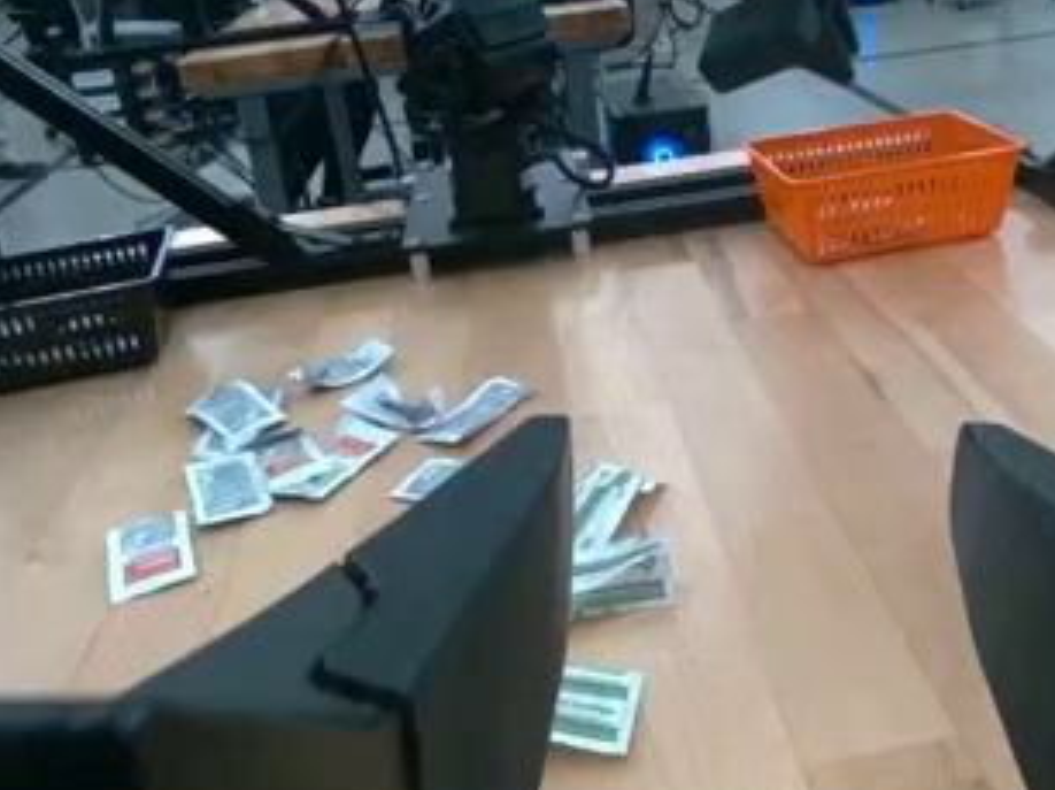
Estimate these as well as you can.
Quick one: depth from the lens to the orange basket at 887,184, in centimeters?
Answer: 68cm.
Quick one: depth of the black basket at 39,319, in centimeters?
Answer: 63cm.
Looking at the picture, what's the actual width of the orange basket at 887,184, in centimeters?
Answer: 16cm.
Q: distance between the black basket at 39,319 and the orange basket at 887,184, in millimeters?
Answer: 496mm.
